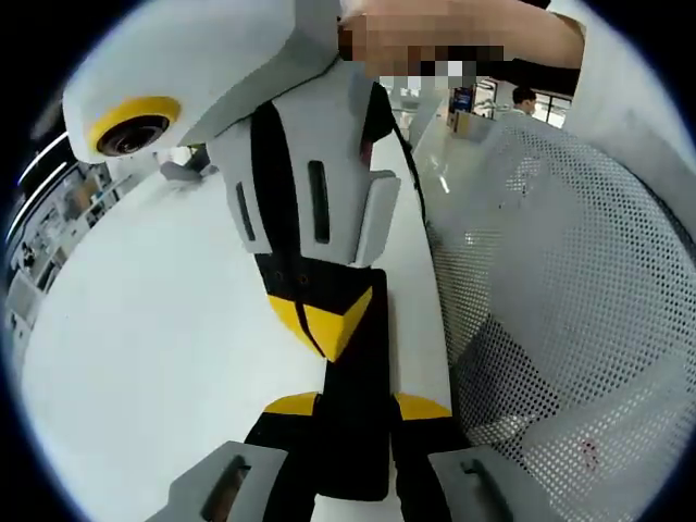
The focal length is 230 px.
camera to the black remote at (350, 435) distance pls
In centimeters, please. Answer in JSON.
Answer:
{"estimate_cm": 8.8}
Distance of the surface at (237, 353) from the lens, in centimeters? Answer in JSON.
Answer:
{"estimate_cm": 14.3}
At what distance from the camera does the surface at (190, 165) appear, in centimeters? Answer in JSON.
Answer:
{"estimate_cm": 40.2}
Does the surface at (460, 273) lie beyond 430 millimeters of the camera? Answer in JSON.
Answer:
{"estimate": false}
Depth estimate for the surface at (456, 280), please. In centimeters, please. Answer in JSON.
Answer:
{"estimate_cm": 19.5}
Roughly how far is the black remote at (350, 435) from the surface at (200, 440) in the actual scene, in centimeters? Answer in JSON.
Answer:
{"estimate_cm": 10.6}
